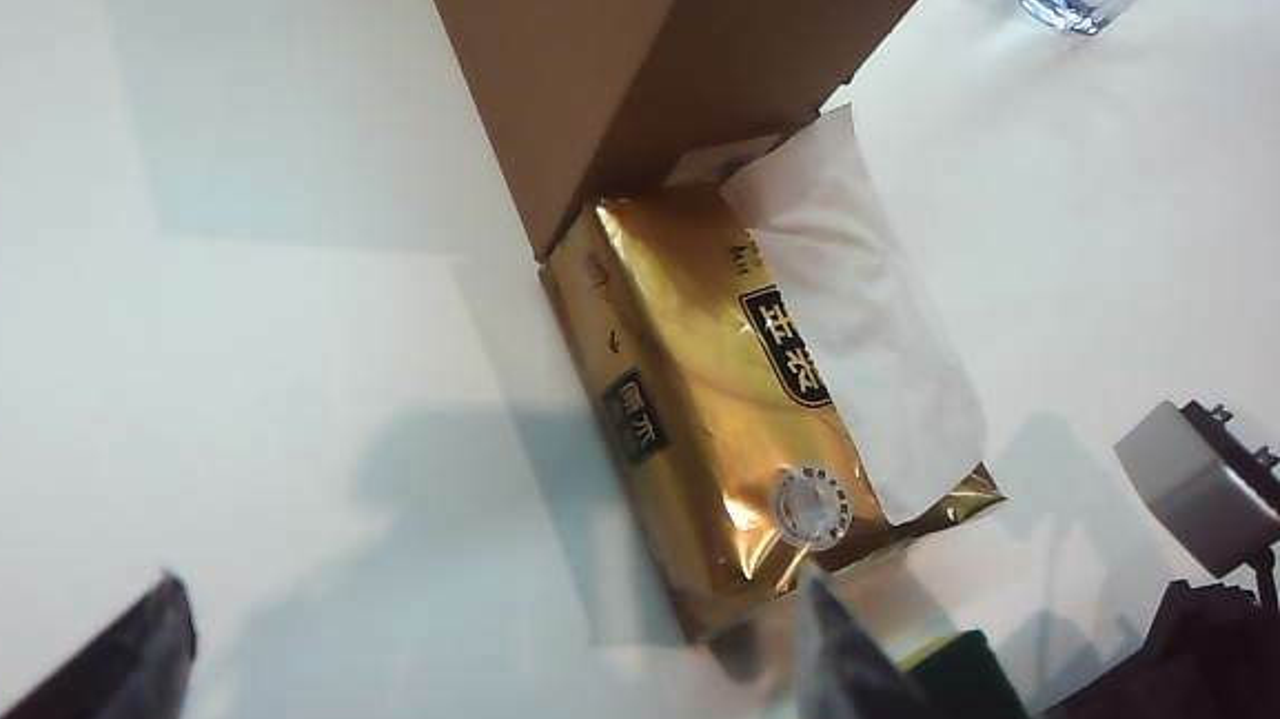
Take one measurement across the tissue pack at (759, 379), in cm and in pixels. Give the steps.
Actual span ~ 12.7 cm
Edge pixels: (674, 189), (844, 567)
Span in the image = sqrt((844 - 674)**2 + (567 - 189)**2) = 414 px
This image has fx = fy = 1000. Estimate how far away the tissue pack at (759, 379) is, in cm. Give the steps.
Distance from the camera = focal length * actual span / span in the image = 1000 * 12.7 / 414 = 30.7 cm
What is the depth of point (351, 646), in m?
0.29
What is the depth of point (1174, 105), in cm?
54.6
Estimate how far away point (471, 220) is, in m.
0.38
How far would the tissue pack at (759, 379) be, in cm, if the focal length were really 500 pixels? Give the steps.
Distance from the camera = focal length * actual span / span in the image = 500 * 12.7 / 414 = 15.3 cm
